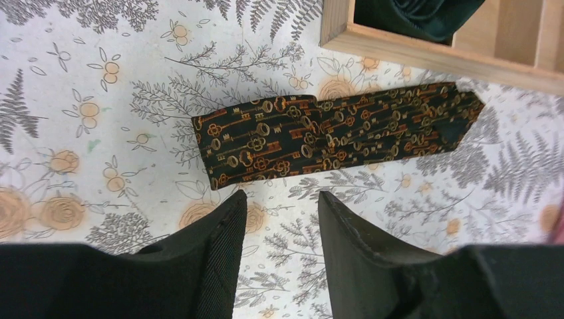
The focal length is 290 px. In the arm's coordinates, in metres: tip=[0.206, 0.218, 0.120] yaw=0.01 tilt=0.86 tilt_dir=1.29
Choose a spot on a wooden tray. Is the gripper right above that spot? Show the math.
Wooden tray: at (506, 50)
Spot straight below the gripper: (256, 182)
Error right in the picture ~ 0.298 m
Error up in the picture ~ 0.133 m
Picture right, in the arm's axes = (cos(yaw), sin(yaw)) = (cos(0.01), sin(0.01)) = (1.000, 0.010)
Picture up, in the arm's axes = (-sin(yaw), cos(yaw)) = (-0.010, 1.000)
Move = error right * picture right + error up * picture up = 0.298 * (1.000, 0.010) + 0.133 * (-0.010, 1.000) = (0.297, 0.136) m
Target = tip + move = (0.206, 0.218) + (0.297, 0.136) = (0.503, 0.354) m
Length of the move = sqrt(0.297**2 + 0.136**2) = 0.327 m
Lined up (within 0.02 m)? 0.327 >= 0.02, so no
